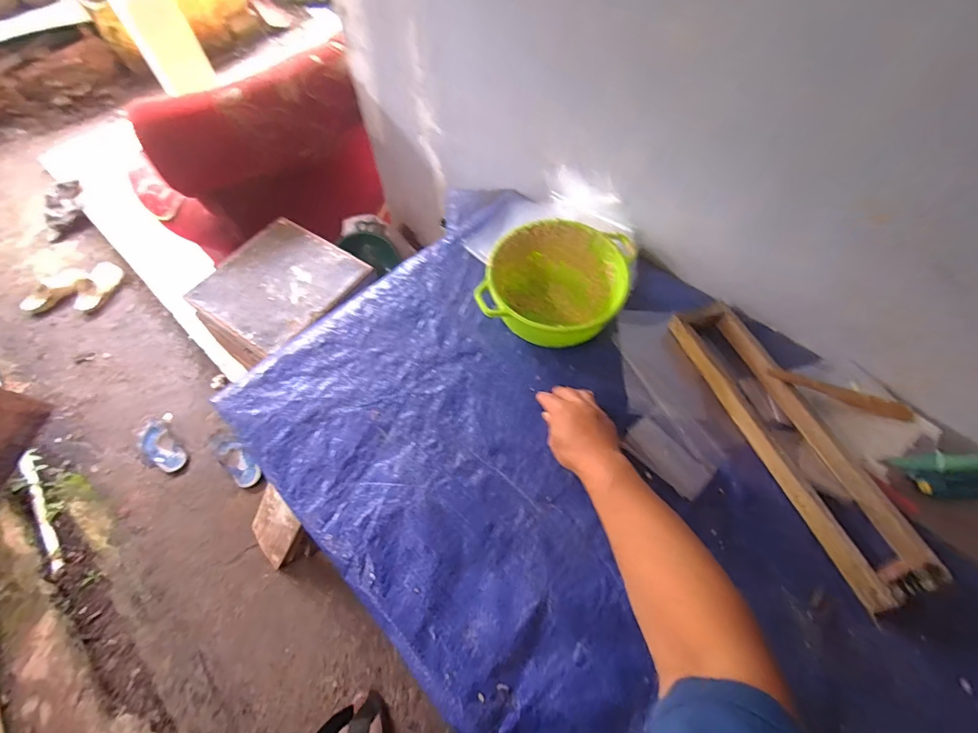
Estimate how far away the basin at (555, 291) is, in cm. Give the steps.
Opposite edges: (475, 288), (631, 288)
Physical span: about 24.5 cm
Span in the image = 631 - 475 = 156 px
Focal length: about 430 px
Depth = focal length * physical span / span in the image = 430 * 24.5 / 156 = 67.5 cm
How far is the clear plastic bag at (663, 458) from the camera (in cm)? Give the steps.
Opposite edges: (628, 427), (704, 489)
Physical span: about 13.1 cm
Span in the image = sqrt((704 - 628)^2 + (489 - 427)^2) = 98 px
Depth = focal length * physical span / span in the image = 430 * 13.1 / 98 = 57.5 cm
